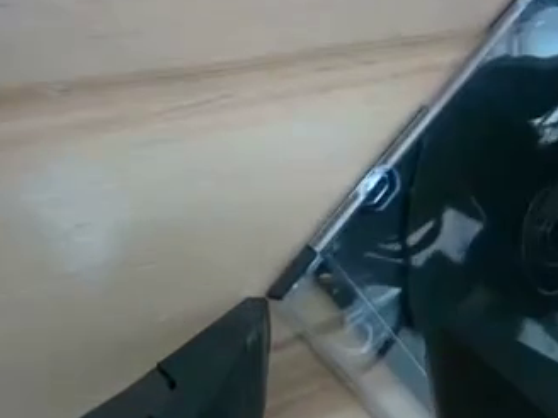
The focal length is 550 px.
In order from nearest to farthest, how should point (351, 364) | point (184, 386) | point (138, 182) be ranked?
point (184, 386) → point (138, 182) → point (351, 364)

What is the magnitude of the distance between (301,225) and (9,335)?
5.4cm

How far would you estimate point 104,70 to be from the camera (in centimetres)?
8.8

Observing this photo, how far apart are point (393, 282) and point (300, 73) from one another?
0.051 metres

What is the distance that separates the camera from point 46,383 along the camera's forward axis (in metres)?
0.087

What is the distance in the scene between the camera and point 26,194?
84 mm

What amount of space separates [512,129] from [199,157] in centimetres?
8.5

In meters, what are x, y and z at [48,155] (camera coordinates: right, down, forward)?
(-0.035, -0.008, 0.085)

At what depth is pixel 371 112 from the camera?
0.116 metres

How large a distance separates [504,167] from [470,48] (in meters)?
0.031

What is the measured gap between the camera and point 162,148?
3.67 inches

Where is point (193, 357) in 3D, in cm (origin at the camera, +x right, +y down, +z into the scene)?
(-1.2, 2.2, 7.9)

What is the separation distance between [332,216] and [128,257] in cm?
4.2

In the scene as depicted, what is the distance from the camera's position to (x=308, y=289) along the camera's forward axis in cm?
11.2

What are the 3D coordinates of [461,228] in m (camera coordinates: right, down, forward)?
(0.045, 0.005, 0.132)

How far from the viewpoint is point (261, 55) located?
10.1cm

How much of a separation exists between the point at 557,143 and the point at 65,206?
127mm

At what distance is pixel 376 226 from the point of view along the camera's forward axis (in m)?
0.119

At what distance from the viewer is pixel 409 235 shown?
124mm

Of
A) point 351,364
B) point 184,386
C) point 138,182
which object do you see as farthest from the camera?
point 351,364

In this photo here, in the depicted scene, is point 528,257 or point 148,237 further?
point 528,257

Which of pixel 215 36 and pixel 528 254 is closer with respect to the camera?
pixel 215 36

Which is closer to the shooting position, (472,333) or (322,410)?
(472,333)
